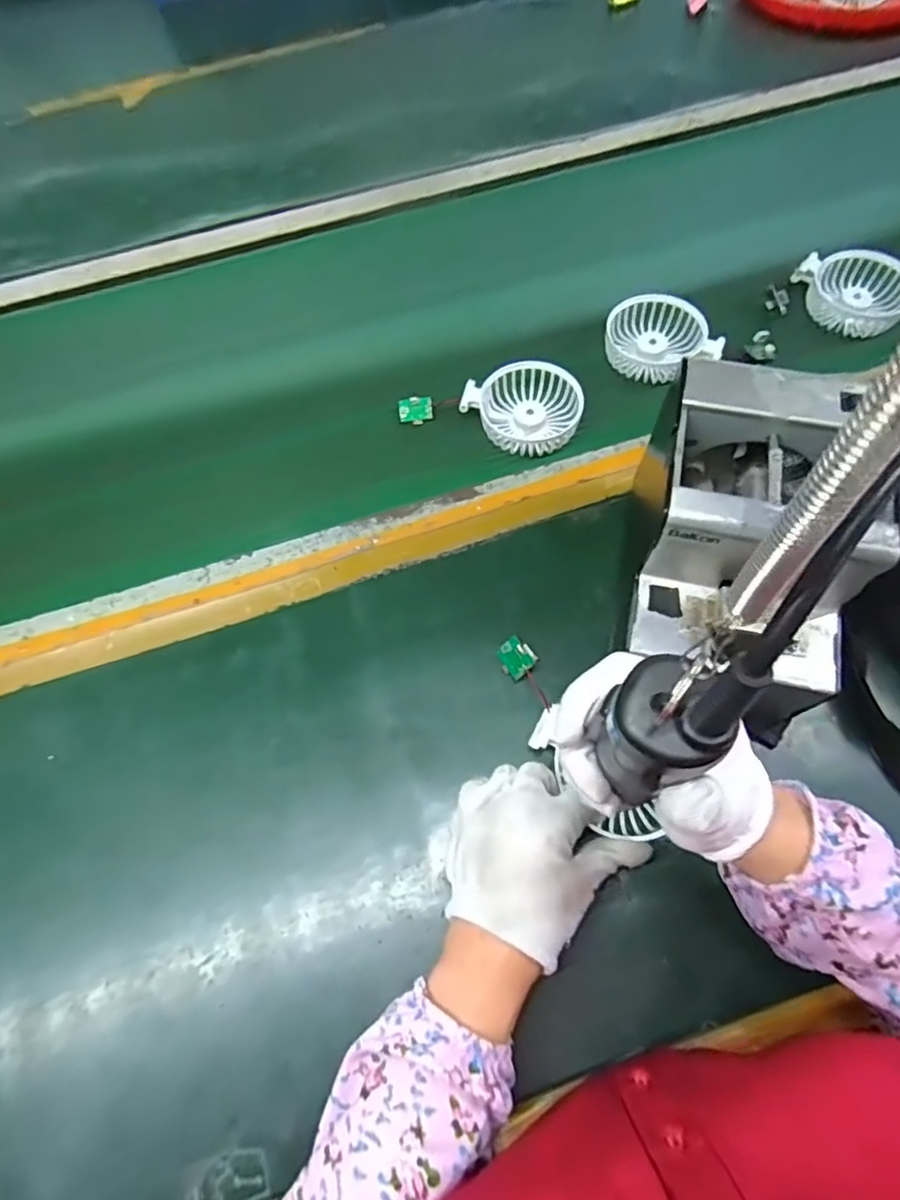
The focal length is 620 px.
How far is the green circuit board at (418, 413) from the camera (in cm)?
57.5
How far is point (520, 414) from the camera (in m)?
0.545
